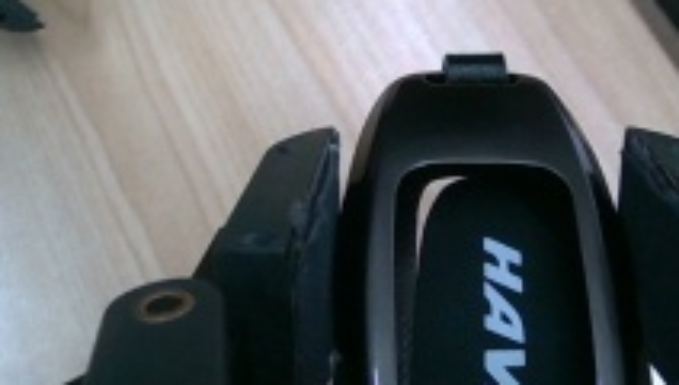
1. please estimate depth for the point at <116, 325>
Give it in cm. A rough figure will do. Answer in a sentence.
The point at <116, 325> lies at roughly 7 centimeters from the camera.
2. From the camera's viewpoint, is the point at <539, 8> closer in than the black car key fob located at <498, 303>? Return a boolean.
False
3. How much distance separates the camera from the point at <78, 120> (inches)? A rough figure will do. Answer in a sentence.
The camera sees the point at <78, 120> at a depth of 9 inches.
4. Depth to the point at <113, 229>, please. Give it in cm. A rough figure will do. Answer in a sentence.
In this image, the depth of the point at <113, 229> is roughly 22 centimeters.
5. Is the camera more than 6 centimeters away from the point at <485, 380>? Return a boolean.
True
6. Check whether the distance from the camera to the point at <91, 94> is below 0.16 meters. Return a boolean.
False
